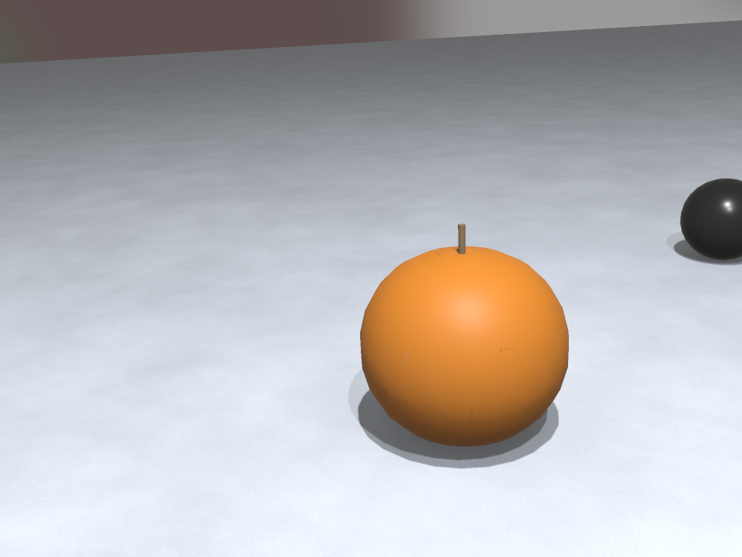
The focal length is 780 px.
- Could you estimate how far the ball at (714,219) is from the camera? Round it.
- Its depth is about 44 cm.
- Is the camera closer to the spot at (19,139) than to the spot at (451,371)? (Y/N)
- N
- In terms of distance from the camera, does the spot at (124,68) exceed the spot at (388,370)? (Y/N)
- Y
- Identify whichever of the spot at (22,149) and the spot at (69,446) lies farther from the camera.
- The spot at (22,149).
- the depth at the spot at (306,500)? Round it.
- I'd say 25 cm.
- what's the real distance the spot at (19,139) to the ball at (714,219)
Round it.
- Estimated: 100 cm.
